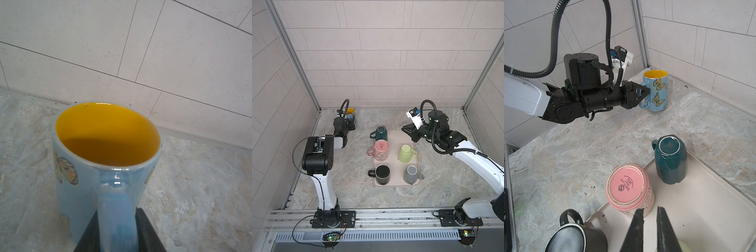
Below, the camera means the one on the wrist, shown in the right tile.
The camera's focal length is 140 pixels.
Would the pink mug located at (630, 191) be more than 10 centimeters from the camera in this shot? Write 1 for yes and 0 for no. 1
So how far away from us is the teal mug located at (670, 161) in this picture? Roughly 28.6 centimeters.
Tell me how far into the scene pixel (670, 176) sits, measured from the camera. About 32.2 centimeters from the camera.
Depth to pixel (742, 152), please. Depth: 34.9 centimeters.
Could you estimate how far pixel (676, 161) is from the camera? Its depth is about 28.6 centimeters.
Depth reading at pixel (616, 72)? It's 39.8 centimeters away.
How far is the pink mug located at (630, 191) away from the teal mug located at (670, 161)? Straight line: 9.9 centimeters.
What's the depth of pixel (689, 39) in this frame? The camera is 50.7 centimeters from pixel (689, 39).
